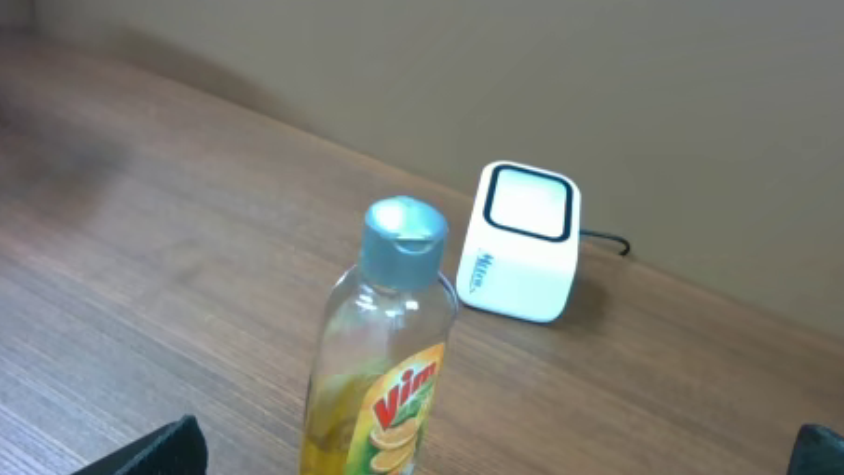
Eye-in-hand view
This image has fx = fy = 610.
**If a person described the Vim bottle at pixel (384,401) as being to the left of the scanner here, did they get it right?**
yes

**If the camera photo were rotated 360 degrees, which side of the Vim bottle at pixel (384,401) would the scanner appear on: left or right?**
right

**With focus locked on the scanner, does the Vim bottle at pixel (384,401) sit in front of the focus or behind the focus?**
in front of the focus

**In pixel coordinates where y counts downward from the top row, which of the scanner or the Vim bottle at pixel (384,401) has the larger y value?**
the Vim bottle

